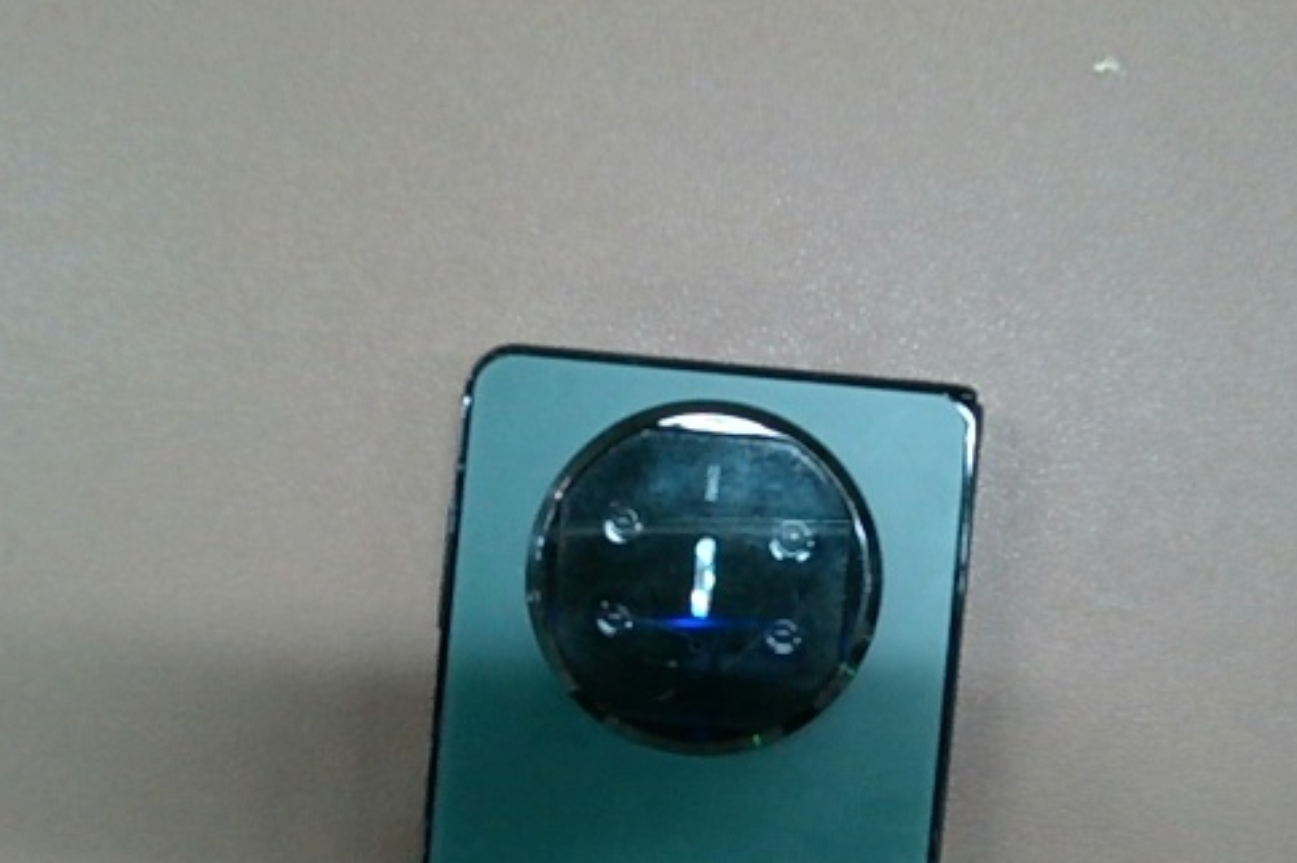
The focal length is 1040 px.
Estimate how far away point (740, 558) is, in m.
0.139
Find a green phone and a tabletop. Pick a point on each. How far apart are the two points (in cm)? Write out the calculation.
Green phone: pixel (692, 818), depth ≈ 14.1 cm
Tabletop: pixel (1239, 312), depth ≈ 15.3 cm
Gap across the image ≈ 10.8 cm
Depth gap = 15.3 - 14.1 = 1.2 cm
Total distance = sqrt(gap across the image^2 + depth gap^2) = sqrt(10.8^2 + 1.2^2) = 10.9 cm
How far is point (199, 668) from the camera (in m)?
0.153
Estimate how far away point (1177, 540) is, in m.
0.153
